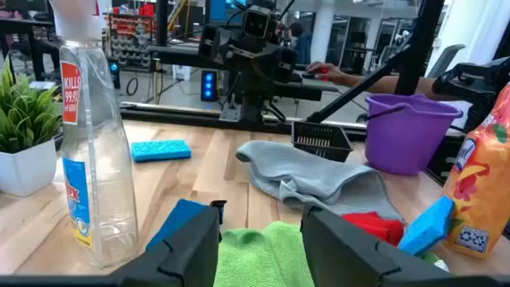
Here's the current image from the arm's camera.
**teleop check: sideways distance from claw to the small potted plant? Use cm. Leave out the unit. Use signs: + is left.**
+28.7

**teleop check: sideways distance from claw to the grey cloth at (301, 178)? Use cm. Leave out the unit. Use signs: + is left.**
-8.8

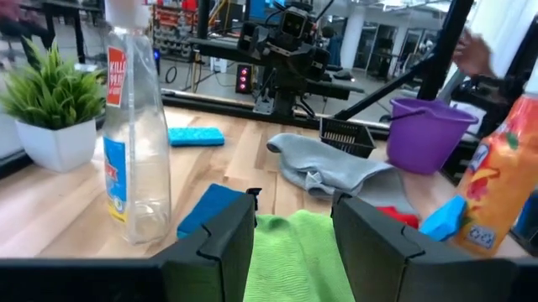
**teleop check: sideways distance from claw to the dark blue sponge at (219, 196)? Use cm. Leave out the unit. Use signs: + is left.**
+8.0

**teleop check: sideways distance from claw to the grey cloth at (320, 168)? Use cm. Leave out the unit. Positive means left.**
-7.1

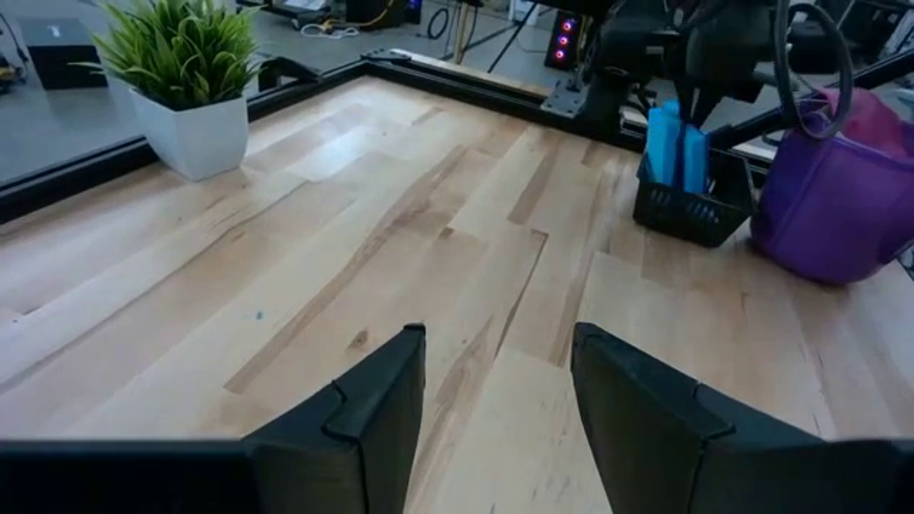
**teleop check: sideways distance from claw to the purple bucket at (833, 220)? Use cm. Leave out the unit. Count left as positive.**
-31.0

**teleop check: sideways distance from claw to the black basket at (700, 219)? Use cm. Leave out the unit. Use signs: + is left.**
-21.9

